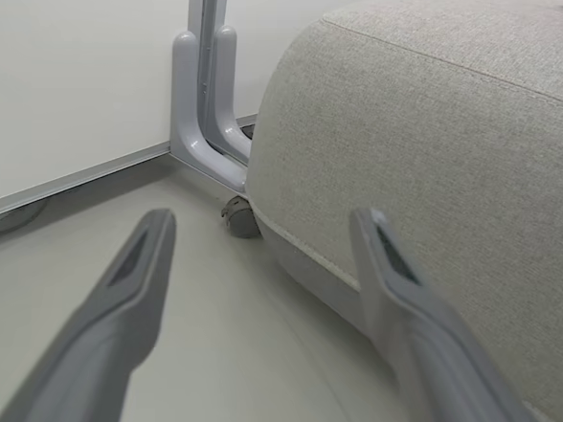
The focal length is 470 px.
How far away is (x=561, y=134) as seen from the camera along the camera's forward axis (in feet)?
0.97

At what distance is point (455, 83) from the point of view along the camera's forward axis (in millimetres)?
335

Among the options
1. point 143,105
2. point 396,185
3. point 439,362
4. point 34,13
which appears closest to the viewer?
point 439,362

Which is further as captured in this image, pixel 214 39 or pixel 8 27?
pixel 214 39

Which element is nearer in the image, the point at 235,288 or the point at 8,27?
the point at 8,27

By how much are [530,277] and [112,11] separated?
0.50 metres

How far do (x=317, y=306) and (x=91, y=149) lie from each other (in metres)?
0.35

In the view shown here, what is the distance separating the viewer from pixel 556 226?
29.9 cm

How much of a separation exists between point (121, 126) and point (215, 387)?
1.151 ft

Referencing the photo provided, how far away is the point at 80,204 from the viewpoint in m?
0.66

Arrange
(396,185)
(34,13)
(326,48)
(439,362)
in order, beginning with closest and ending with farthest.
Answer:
(439,362), (396,185), (326,48), (34,13)

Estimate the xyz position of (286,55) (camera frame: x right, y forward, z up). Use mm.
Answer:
(6, 448, 151)

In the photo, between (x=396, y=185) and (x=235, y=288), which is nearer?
(x=396, y=185)

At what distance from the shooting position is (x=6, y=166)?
1.680ft

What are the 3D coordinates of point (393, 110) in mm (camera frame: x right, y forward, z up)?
(87, 361, 79)

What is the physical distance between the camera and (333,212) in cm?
42.9

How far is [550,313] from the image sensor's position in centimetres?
31.8

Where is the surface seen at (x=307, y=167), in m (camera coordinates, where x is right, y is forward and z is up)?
(0.025, 0.437, 0.041)

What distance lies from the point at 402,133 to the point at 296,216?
0.15 metres

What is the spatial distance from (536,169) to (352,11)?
22.4cm

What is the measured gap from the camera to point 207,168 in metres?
0.67

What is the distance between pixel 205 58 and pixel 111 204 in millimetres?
253

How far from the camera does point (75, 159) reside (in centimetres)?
57.9
